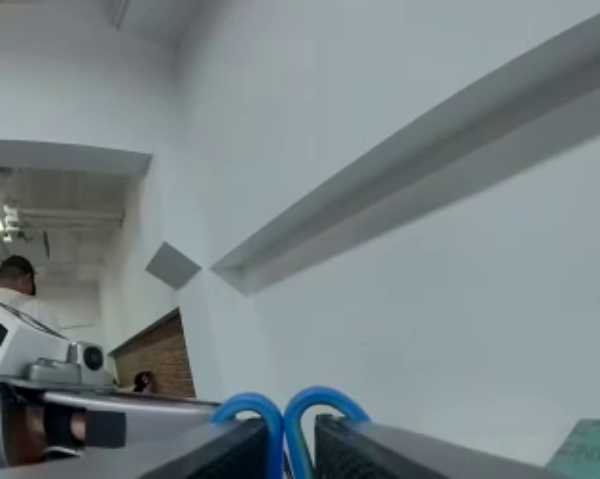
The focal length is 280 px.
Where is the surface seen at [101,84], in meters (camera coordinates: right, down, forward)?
(-1.067, -0.883, 1.313)

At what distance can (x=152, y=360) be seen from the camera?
2.630 meters

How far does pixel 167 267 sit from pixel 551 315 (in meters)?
1.435

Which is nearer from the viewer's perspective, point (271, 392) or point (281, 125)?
point (281, 125)

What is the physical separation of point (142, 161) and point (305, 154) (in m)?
1.035

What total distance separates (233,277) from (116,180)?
2.372 metres

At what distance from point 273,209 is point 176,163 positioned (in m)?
0.775

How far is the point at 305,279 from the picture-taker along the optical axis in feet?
3.261

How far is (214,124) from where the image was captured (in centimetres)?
124.7

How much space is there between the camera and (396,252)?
75.2 cm

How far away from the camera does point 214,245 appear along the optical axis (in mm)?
1189

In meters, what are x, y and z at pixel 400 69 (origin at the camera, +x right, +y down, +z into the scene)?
(0.223, -0.386, 0.594)

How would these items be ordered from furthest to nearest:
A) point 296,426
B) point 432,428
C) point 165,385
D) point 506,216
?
point 165,385 > point 432,428 > point 506,216 > point 296,426

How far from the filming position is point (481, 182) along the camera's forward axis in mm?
600

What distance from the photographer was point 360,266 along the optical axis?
2.730 feet

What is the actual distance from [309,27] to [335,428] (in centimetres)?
103.9

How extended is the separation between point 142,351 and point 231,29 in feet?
10.334

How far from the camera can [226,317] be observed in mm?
1176

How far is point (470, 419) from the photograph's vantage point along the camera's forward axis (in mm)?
559

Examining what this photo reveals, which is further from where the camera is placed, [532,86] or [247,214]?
[247,214]

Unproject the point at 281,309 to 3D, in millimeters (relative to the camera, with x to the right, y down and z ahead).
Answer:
(-73, 270, 1083)

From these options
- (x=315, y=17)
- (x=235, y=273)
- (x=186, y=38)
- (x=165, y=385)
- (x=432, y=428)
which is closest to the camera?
(x=432, y=428)

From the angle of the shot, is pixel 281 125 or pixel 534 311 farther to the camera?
pixel 281 125
